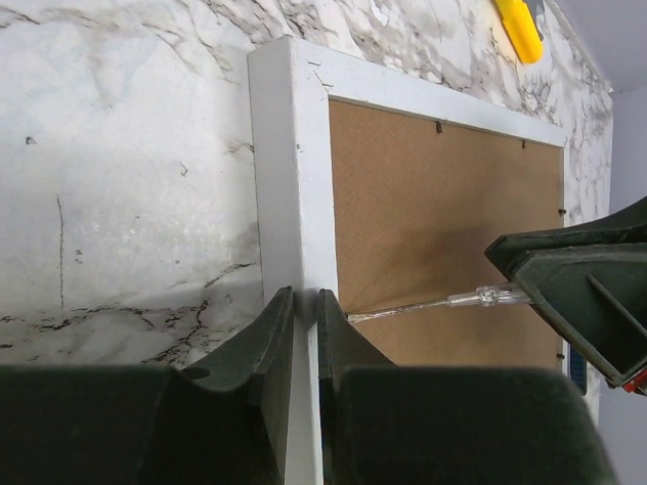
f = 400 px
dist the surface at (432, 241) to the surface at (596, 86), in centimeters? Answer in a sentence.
The real-world distance between the surface at (432, 241) and the surface at (596, 86) is approximately 51.2 centimeters.
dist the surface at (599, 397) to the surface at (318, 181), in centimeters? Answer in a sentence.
The real-world distance between the surface at (599, 397) and the surface at (318, 181) is approximately 71.5 centimeters.
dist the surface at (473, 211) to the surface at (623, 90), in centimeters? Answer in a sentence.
The real-world distance between the surface at (473, 211) and the surface at (623, 90) is approximately 60.8 centimeters.
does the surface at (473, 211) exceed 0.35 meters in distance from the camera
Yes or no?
no
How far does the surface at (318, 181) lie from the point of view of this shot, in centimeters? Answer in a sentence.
Measured from the camera, the surface at (318, 181) is 14.7 centimeters away.
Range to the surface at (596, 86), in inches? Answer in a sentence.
The range from the camera to the surface at (596, 86) is 21.7 inches.
